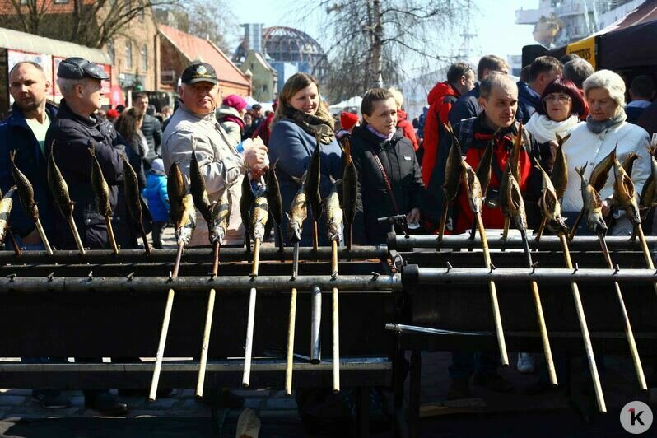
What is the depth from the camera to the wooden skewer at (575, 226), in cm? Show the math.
Edges: (581, 209), (570, 240)
Actual span across the line of sight ≈ 15.6 cm
Span in the image = √((581 − 570)² + (240 − 209)²) = 33 px
Focal length ≈ 810 px
Depth = focal length × actual span / span in the image = 810 × 15.6 / 33 = 382.9 cm
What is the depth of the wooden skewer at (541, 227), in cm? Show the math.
Edges: (546, 217), (536, 242)
Actual span across the line of sight ≈ 13.1 cm
Span in the image = √((546 − 536)² + (242 − 217)²) = 27 px
Depth = focal length × actual span / span in the image = 810 × 13.1 / 27 = 393.0 cm
